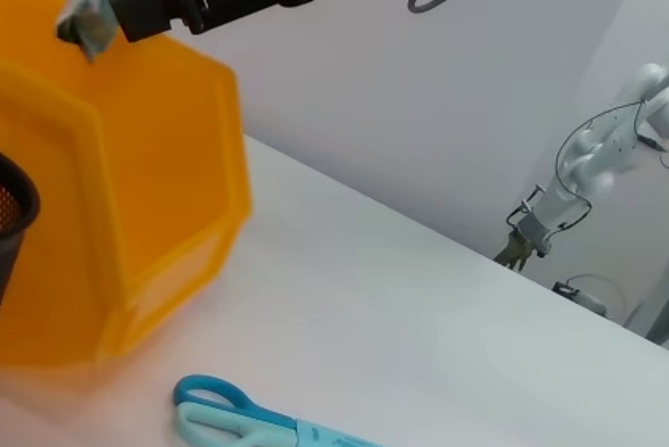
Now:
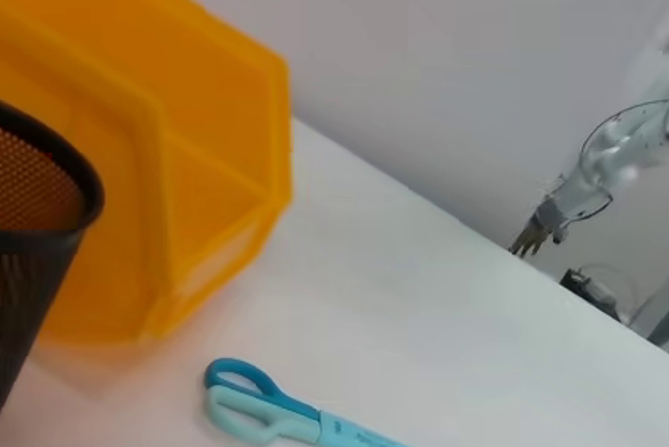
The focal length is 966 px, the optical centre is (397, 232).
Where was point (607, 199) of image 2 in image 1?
[587, 208]
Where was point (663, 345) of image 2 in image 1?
[655, 343]
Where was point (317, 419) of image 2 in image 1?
[293, 427]
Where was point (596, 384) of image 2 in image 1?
[583, 377]
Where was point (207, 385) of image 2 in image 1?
[175, 403]
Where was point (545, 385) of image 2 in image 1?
[530, 381]
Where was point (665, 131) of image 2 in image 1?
[636, 133]
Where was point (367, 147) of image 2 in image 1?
[334, 164]
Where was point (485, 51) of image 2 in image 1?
[442, 58]
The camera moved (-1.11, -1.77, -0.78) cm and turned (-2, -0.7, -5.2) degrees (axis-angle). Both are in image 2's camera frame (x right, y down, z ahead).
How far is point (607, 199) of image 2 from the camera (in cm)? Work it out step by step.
Same point in image 1: (587, 208)
Lens distortion: small
With the camera's turn undone = (587, 208) rotated by (2, 0.7, 5.2) degrees = (602, 192)
Shift in y = 192 − 199 = -7 px, too small to triangulate
Depth ≈ 196.1 cm
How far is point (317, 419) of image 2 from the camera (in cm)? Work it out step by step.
Same point in image 1: (293, 427)
Lens distortion: small
With the camera's turn undone = (293, 427) rotated by (2, 0.7, 5.2) degrees = (290, 382)
Shift in y = 382 − 419 = -37 px
Pixels from centre = 382 − 232 = 150 px
Depth = (focal length × move down − pixels from centre × move ahead) ÷ shift = (966 × (-1.77) − 150 × (-0.78)) ÷ (-37) = (-1709.82 − (-117)) ÷ (-37) = -1592.82 ÷ (-37) = 43.0 cm
